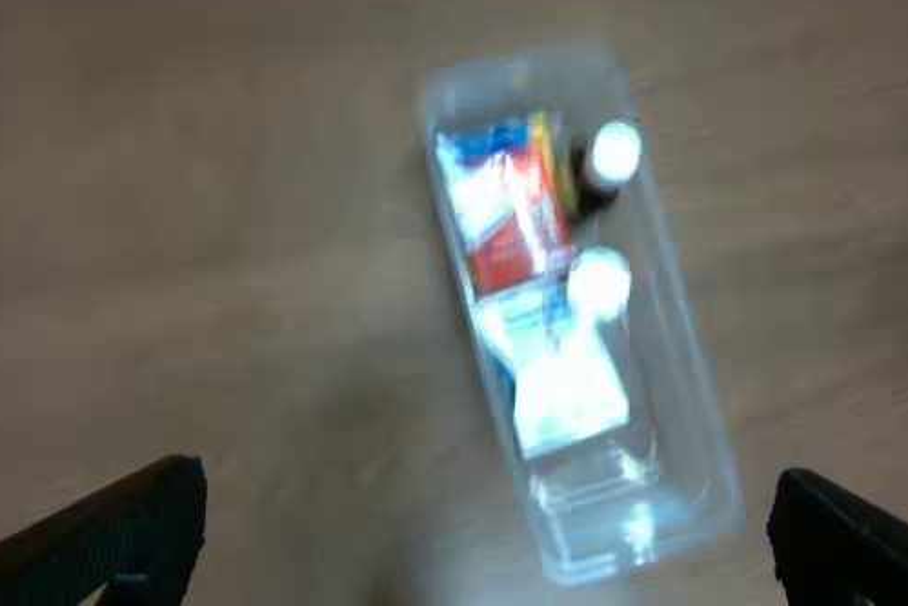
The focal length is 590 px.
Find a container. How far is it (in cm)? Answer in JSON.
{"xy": [675, 370], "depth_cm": 46.6}
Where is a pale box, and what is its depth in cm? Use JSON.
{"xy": [566, 393], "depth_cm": 44.0}
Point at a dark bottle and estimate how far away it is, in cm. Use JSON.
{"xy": [610, 155], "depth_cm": 35.3}
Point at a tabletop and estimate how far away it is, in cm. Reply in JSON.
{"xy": [177, 190], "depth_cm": 45.2}
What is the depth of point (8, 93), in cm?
45.1
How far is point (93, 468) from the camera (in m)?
0.43
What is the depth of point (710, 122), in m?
0.48
